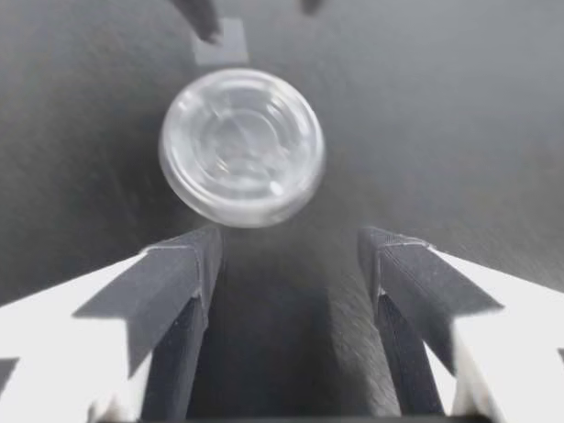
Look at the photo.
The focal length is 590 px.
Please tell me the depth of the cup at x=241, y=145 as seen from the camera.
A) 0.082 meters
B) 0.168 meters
B
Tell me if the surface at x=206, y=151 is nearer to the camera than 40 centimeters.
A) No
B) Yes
B
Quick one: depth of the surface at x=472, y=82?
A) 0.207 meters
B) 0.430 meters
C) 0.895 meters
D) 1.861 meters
A
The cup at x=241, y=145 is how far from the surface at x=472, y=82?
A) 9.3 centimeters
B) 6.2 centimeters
A
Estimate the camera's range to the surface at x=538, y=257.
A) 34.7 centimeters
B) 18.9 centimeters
B
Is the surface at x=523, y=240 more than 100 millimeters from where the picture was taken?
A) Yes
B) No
A
